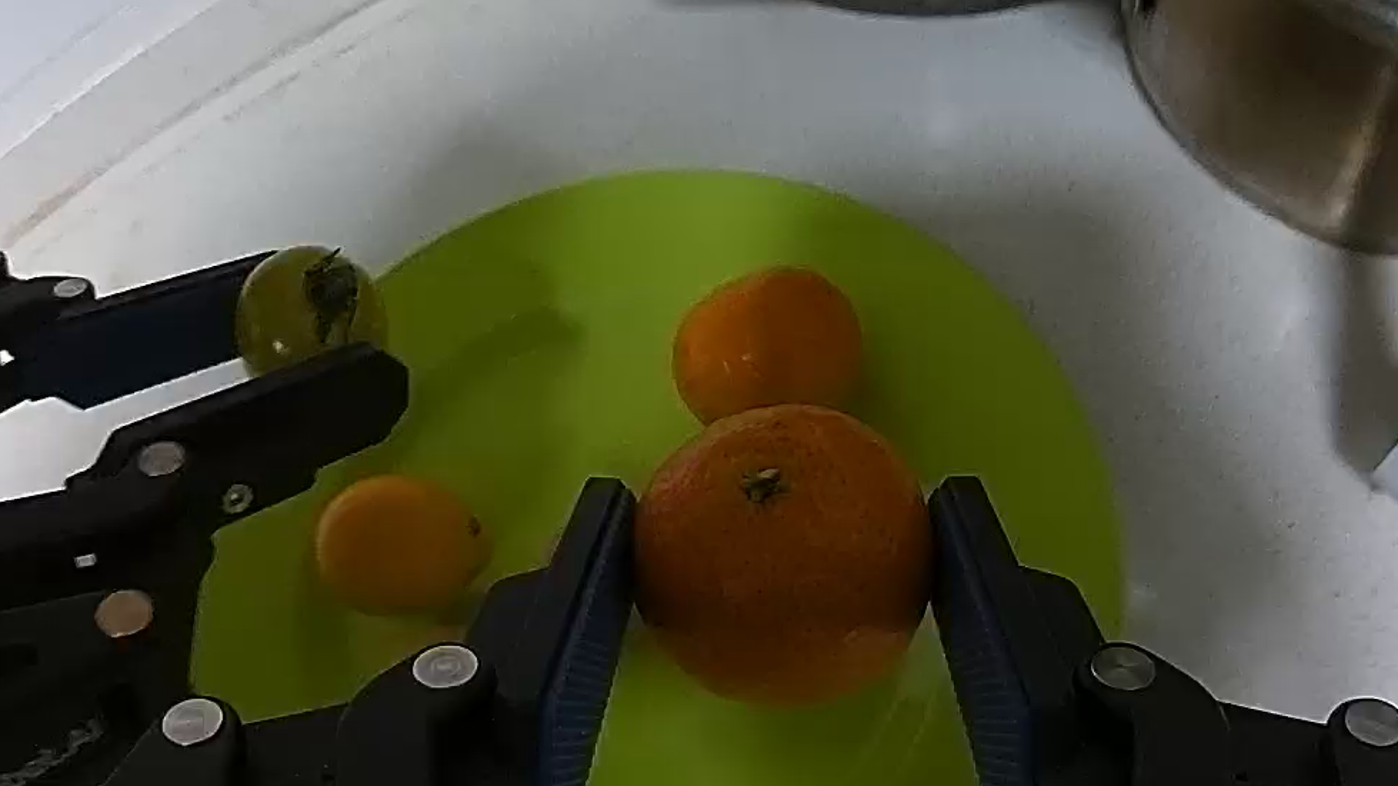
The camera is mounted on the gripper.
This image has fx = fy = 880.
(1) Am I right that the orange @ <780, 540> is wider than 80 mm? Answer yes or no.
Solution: no
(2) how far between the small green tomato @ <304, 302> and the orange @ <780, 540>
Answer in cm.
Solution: about 9.0 cm
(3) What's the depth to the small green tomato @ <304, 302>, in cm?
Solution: about 13.2 cm
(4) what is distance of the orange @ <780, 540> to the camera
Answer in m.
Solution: about 0.099 m
